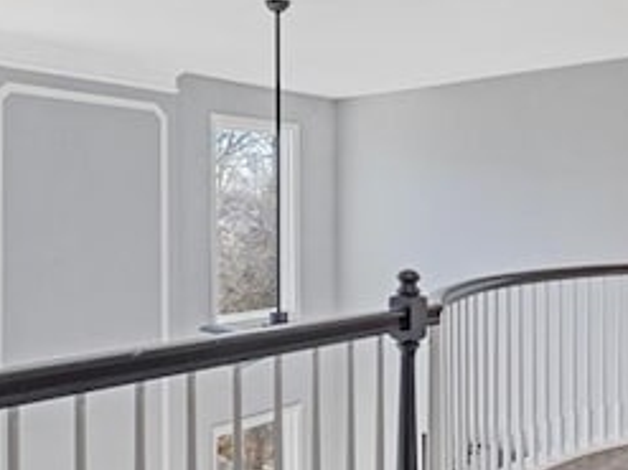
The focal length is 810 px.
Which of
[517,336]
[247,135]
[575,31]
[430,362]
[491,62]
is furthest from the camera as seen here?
[247,135]

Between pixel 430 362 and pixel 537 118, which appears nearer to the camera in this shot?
pixel 430 362

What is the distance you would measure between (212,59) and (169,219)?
1148mm

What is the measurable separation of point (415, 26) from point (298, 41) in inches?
31.0

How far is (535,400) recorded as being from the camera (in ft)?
11.4

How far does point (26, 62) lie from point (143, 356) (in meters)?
3.95

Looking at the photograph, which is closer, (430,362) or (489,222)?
(430,362)

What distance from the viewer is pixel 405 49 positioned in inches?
203

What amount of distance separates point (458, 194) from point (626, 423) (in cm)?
287

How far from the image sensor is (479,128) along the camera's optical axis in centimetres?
639

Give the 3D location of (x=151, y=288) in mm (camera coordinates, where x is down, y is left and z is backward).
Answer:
(364, 1099, -5560)

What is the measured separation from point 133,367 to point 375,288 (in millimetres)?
5848

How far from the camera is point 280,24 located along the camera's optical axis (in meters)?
4.50

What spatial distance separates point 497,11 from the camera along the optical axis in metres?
4.18

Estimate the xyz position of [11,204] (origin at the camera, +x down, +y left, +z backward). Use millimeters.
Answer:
(-176, 1743, -4777)

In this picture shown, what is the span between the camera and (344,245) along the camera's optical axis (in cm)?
736

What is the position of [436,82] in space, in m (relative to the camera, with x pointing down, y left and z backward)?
(-1.22, -0.99, -6.42)

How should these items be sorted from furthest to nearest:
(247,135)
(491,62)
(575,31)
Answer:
(247,135)
(491,62)
(575,31)

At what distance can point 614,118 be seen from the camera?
564 cm

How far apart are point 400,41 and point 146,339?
259cm

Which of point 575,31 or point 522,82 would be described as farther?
point 522,82

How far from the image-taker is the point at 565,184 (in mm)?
5888

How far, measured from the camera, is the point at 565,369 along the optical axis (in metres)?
3.75
